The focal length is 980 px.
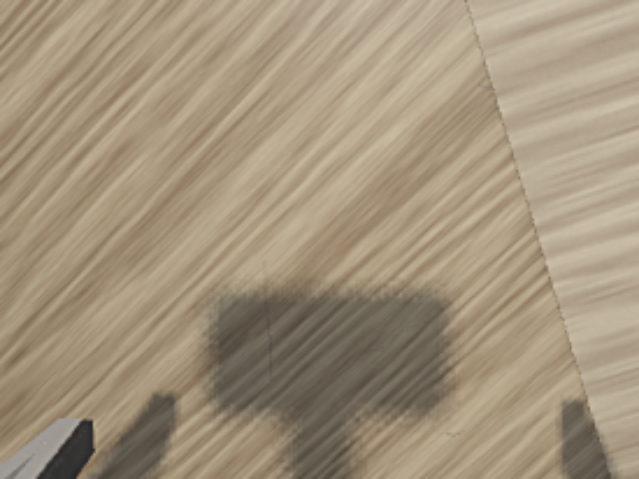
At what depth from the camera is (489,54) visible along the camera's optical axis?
27.4 centimetres

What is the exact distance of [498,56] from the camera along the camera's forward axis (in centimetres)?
27.4

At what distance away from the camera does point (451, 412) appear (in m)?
0.301

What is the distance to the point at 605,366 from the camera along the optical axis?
0.962 ft

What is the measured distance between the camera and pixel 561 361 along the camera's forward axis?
0.295 metres

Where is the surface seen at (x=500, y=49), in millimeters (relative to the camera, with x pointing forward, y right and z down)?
(273, 51, -53)

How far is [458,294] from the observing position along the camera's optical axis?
292mm

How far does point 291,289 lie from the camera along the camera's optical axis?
0.965 ft

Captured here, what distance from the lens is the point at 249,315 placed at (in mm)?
296

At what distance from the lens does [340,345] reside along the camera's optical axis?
0.297 metres
